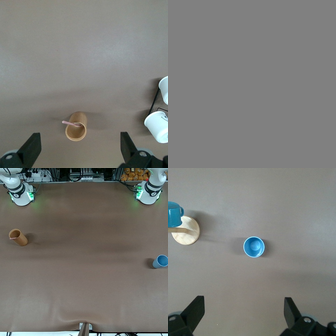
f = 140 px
Operator: Depth reading at the chopstick at (69, 123)?
Robot: Close to 51.3 centimetres.
Operator: Could you tell me how far apart the surface at (128, 115) and the chopstick at (69, 123) really are?
Robot: approx 29.2 centimetres
Operator: From the camera, how far is the surface at (5, 82)?
Robot: Somewhere near 64.5 centimetres.
Operator: Is the surface at (150, 76) nearer than 45 centimetres to the camera or not? Yes or no?
Robot: no
Operator: The surface at (6, 42) closer than 100 centimetres to the lens? Yes or no?
Robot: yes
Operator: How far does the surface at (6, 42) sit from the surface at (89, 52)?
Robot: 37.9 centimetres or so.
